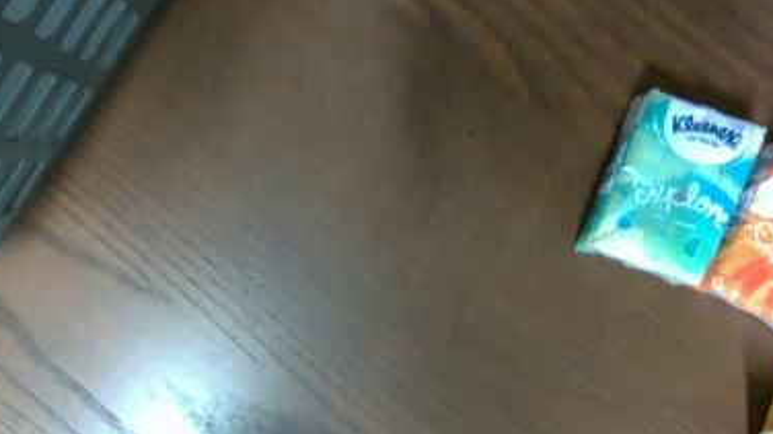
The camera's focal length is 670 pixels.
Hey, can you tell me if the green packet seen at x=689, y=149 is narrower than 0.04 m? -> no
what sideways direction should the green packet move in to be centred in the image horizontally? -> left
